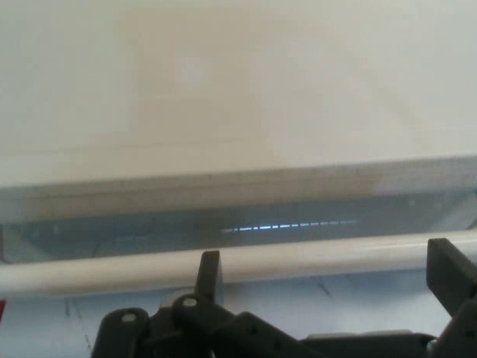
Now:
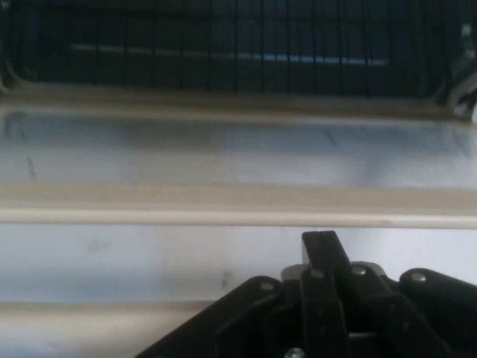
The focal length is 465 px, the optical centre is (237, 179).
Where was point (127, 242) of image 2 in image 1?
out of view
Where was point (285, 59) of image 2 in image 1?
[278, 226]
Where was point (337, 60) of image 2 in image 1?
[318, 223]
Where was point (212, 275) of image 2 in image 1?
out of view
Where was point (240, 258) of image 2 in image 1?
out of view
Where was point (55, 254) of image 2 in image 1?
out of view
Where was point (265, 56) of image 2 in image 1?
[262, 226]
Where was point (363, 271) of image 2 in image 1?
on the gripper
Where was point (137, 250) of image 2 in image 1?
out of view
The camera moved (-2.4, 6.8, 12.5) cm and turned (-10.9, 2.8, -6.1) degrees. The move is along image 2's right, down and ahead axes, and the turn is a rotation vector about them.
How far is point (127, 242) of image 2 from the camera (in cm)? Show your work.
Same point in image 1: out of view, so can't triangulate
Depth ≈ 40.1 cm
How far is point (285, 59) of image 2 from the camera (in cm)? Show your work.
Same point in image 1: (278, 226)
Lens distortion: small
Without the rotation = (278, 226) rotated by (10.9, -2.8, 6.1) degrees = (255, 140)
Shift in y = 140 − 59 = 81 px
Pixels from centre = 140 − 179 = -39 px
Depth = (focal length × move down − pixels from centre × move ahead) ÷ shift = (465 × 6.8 − (-39) × 12.5) ÷ 81 = (3162 − (-487.5)) ÷ 81 = 3649.5 ÷ 81 = 45.1 cm
